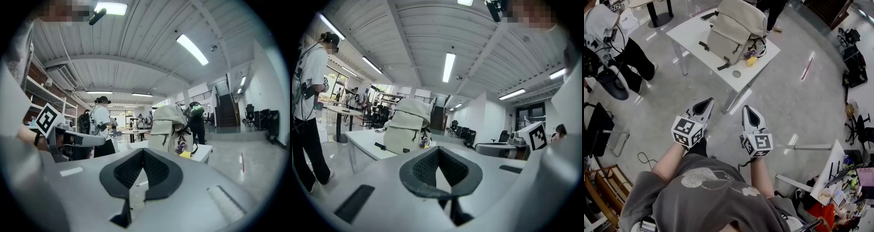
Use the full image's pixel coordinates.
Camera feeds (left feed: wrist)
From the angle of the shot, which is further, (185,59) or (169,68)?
(169,68)

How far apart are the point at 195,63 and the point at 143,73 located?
1944 mm

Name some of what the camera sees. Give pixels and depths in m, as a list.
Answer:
- backpack (168, 122): 0.446 m

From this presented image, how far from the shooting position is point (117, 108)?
4123 millimetres

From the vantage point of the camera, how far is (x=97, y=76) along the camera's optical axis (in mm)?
2139

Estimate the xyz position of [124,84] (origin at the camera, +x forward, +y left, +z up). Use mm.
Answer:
(2992, 938, 1433)

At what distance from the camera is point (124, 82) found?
2877 millimetres

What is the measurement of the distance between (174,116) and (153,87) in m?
3.339

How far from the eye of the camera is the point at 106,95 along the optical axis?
12.082 ft

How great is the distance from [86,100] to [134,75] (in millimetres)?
3754

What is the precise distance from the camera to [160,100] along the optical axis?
4462 mm

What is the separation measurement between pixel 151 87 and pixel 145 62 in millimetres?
1712

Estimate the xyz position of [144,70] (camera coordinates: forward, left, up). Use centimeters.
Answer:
(219.5, 1.6, 159.4)

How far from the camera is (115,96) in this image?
12.977 feet

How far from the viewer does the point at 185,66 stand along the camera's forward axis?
1.962 metres

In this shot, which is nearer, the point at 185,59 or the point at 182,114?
the point at 182,114

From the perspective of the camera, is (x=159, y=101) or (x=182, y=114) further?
(x=159, y=101)

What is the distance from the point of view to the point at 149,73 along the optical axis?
7.892 feet
